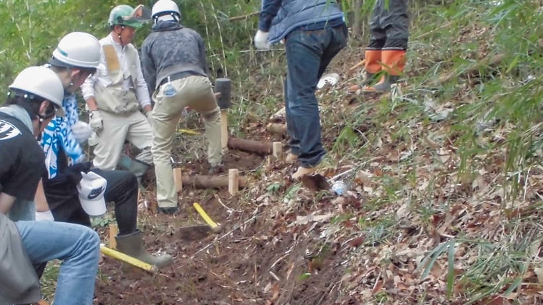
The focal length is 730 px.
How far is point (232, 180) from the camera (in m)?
7.781
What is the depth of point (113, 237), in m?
6.438
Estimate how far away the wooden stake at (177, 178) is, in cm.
833.6
